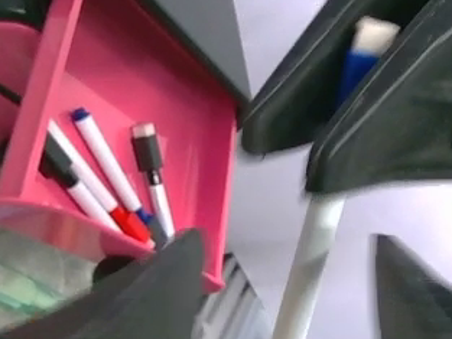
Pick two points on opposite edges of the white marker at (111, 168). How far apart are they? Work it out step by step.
True size ≈ 8.1 cm
Opposite edges: (76, 109), (144, 222)
Size in pixels = √((144 - 76)² + (222 - 109)²) = 132 px
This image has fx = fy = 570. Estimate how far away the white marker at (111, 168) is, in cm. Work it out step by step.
Distance from the camera = focal length · true size / size in pixels = 570 · 8.1 / 132 = 35.0 cm
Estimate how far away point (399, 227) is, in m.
0.697
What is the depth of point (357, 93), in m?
0.125
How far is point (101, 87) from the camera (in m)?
0.351
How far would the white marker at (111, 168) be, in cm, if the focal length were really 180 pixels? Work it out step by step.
Distance from the camera = focal length · true size / size in pixels = 180 · 8.1 / 132 = 11.0 cm
